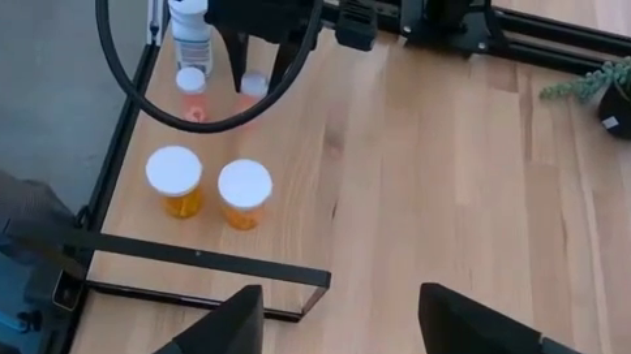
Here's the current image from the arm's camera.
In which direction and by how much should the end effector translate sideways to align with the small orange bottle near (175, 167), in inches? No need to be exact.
Approximately 5 in to the left.
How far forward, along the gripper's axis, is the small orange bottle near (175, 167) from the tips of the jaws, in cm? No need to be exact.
Approx. 25 cm.
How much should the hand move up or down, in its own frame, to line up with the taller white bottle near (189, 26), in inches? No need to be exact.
You'd move 4 in up.
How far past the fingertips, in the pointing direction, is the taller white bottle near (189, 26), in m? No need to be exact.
About 0.35 m, forward only.
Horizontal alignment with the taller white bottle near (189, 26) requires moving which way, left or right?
Left, that's it.
